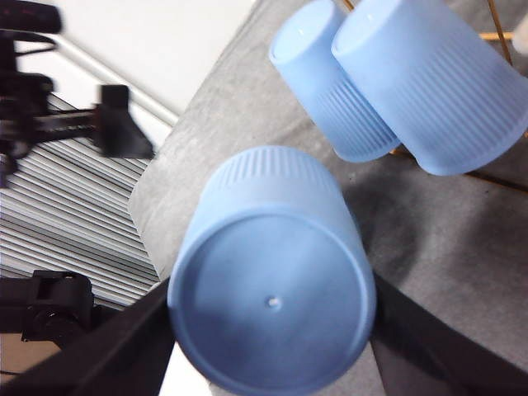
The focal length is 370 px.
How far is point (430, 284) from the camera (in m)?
0.269
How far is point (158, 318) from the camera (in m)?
0.100
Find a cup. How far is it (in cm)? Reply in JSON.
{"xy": [272, 296], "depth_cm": 10.0}
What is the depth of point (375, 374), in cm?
26.8
